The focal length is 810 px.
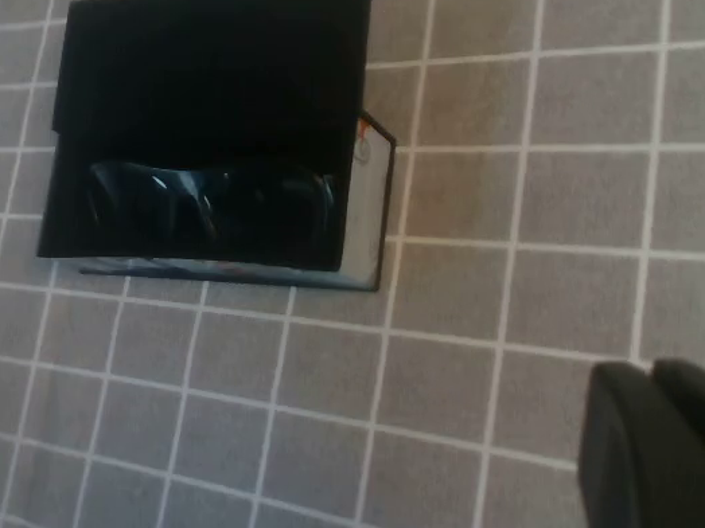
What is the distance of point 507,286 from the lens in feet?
1.05

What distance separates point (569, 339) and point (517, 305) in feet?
0.08

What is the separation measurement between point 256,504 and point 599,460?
26.1cm

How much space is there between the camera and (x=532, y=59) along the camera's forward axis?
33.5cm

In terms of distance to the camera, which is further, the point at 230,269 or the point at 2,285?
the point at 2,285

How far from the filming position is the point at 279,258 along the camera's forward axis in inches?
12.84

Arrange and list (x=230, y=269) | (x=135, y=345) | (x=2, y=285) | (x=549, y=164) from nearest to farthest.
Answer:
(x=549, y=164) < (x=230, y=269) < (x=135, y=345) < (x=2, y=285)

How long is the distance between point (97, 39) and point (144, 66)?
38mm

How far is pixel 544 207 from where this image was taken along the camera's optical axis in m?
0.32

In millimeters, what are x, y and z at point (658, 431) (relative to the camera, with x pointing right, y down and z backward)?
(35, 19, -93)

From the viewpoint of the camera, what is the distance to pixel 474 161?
33.7 cm

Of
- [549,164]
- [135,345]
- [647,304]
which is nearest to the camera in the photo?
[647,304]

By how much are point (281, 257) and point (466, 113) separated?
9.9 centimetres

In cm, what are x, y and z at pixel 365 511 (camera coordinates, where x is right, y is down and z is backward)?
(0.5, 10.0, -32.7)

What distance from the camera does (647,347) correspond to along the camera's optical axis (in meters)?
0.29

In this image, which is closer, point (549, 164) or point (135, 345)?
point (549, 164)

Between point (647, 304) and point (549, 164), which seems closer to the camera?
point (647, 304)

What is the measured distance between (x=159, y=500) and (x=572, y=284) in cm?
20.7

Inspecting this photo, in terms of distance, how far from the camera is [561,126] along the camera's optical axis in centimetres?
32.5

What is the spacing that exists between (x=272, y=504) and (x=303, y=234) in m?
0.12

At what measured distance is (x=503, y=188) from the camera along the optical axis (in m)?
0.33

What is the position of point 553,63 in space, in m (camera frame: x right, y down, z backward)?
(0.081, -0.081, -0.331)

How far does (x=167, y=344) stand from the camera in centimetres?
38.4
